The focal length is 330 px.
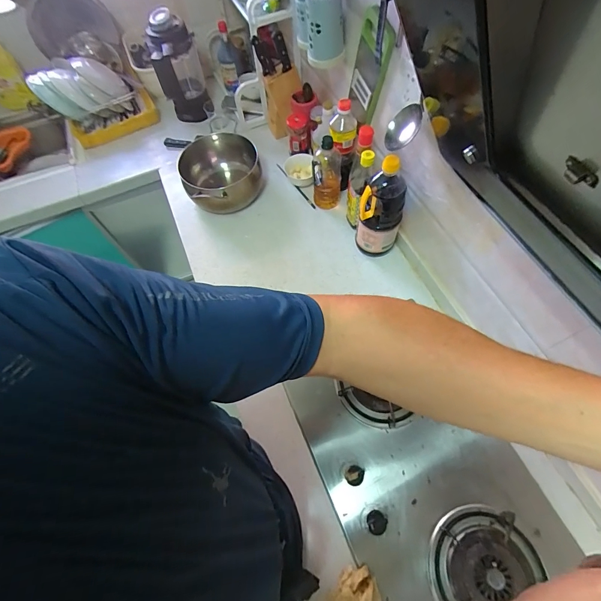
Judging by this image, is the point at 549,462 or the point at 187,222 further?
the point at 187,222

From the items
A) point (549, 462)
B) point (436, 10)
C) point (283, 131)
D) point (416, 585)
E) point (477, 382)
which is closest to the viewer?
point (477, 382)

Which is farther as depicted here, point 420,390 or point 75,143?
point 75,143

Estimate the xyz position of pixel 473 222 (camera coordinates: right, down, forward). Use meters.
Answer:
(0.365, -0.164, 0.707)

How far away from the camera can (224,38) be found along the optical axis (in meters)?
1.213

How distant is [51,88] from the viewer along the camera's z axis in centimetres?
113.8

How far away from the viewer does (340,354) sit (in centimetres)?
29.6

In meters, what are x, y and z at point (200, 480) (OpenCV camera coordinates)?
(-0.071, 0.127, 0.236)

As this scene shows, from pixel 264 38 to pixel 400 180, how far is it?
2.021 feet

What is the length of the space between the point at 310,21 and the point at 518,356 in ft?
2.982

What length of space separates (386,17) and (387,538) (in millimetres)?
975

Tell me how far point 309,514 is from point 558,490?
1.617 ft

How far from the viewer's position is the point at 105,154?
123.4 centimetres

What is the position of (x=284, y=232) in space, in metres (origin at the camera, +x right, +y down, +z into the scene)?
(-0.049, -0.203, 0.997)

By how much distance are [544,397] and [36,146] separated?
6.115 ft

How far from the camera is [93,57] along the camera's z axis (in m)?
1.255

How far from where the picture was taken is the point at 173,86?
1.157 meters

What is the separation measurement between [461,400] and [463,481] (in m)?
0.554

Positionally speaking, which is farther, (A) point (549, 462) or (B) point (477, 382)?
(A) point (549, 462)

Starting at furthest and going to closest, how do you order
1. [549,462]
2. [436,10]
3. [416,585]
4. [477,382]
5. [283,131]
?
[283,131] > [436,10] > [549,462] > [416,585] > [477,382]

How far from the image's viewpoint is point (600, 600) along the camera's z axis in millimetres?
205

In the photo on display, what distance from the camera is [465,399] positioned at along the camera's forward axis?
26.2 cm

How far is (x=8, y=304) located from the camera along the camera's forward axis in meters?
0.170
